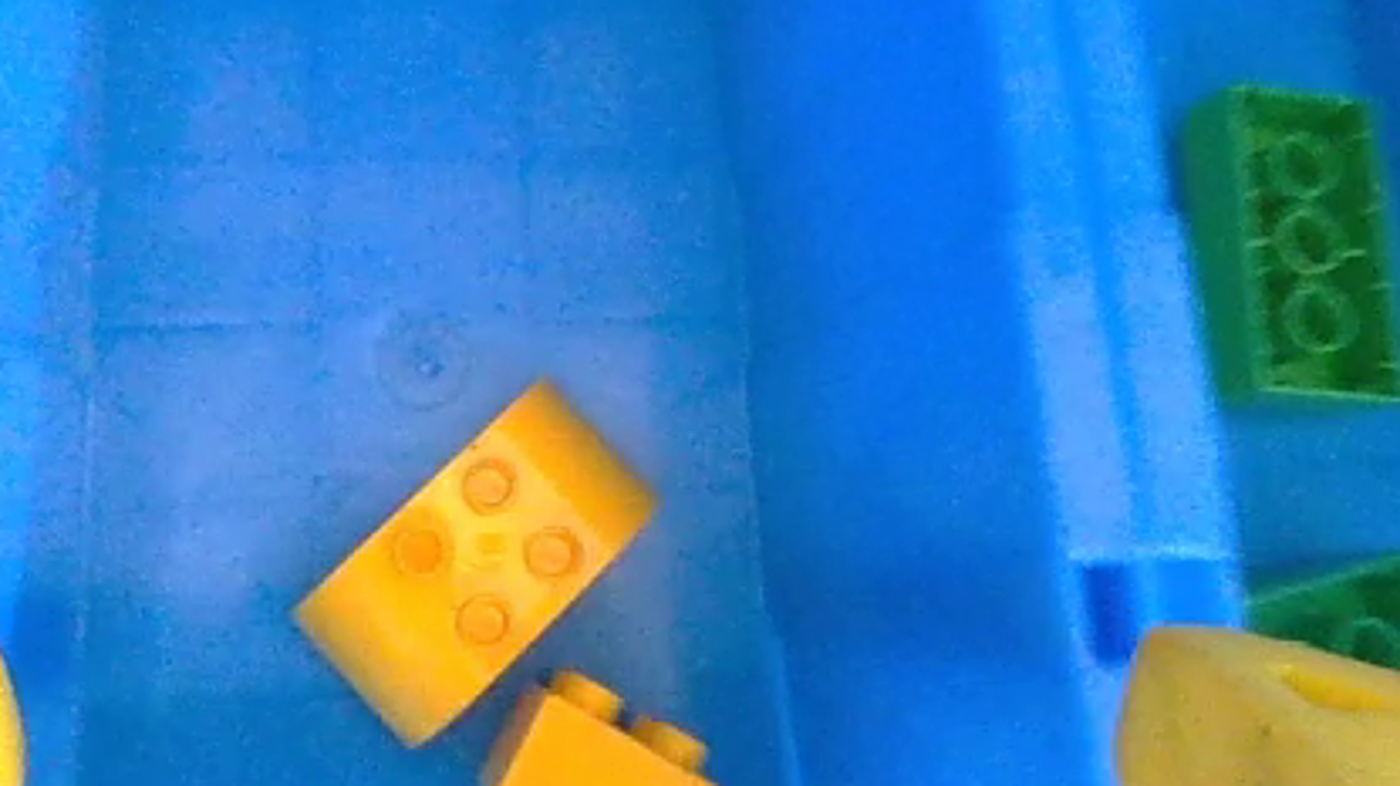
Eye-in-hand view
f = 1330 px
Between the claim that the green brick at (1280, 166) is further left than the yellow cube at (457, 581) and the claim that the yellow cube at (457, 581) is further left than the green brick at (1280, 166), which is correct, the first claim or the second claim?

the second claim

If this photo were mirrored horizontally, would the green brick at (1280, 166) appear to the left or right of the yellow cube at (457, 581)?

left

